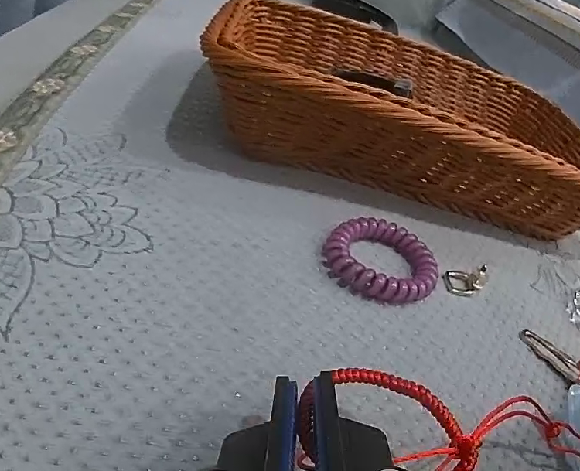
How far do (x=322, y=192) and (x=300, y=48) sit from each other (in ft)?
0.553

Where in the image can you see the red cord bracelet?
[411, 404]

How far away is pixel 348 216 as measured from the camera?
243 mm

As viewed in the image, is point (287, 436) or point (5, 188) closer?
point (287, 436)

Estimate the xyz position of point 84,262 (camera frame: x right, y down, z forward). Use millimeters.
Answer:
(-80, 10, 174)

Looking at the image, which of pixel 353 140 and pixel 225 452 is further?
pixel 353 140

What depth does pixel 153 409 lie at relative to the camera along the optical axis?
133 millimetres

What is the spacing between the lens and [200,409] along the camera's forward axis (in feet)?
0.452

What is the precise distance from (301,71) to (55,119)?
0.507 feet

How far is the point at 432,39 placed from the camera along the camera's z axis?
1.046 metres

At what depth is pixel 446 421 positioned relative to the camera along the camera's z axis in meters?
0.118

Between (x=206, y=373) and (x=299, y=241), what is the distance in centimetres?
8.6

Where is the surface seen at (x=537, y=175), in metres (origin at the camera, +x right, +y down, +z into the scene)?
(0.139, -0.036, 0.241)

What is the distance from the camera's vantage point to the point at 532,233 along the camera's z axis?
29.1 centimetres

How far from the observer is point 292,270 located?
200 mm

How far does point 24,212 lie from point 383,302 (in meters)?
0.164

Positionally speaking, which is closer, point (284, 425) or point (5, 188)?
point (284, 425)

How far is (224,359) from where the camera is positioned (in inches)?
6.14
